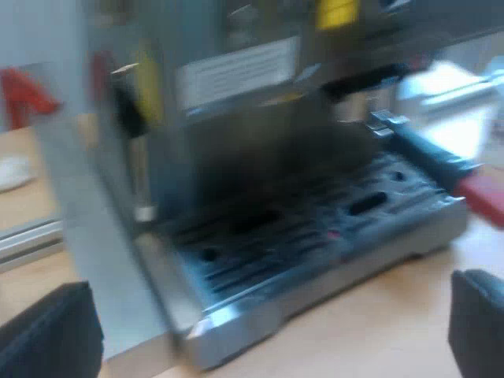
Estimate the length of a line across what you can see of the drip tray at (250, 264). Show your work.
Actual span ≈ 12.5 cm
Edge pixels: (275, 185), (333, 293)
Span in the image = √((333 − 275)² + (293 − 185)²) = 123 px
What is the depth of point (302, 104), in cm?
45.7
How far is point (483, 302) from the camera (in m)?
0.102
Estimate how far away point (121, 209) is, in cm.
47.5
